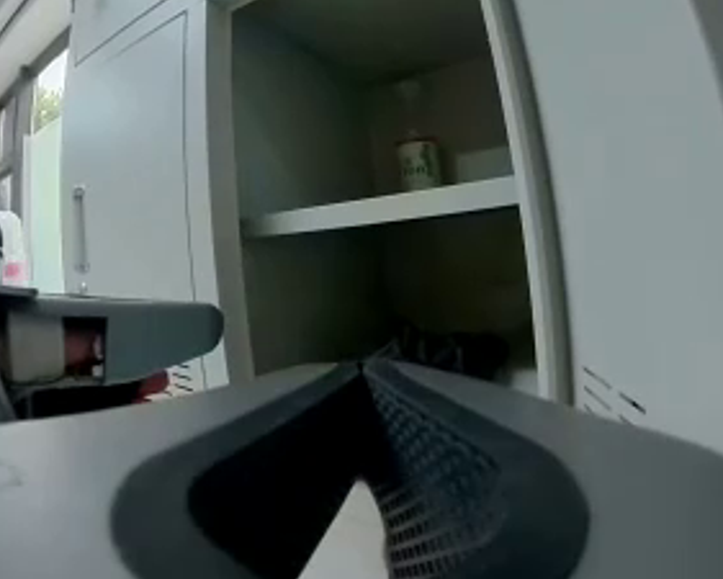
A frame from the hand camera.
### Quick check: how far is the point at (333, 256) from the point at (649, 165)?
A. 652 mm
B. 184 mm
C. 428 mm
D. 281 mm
C

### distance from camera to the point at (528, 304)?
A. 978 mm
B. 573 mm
B

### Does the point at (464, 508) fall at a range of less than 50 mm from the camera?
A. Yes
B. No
B

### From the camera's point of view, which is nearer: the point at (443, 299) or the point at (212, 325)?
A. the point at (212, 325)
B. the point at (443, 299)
A

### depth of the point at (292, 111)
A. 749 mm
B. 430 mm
B

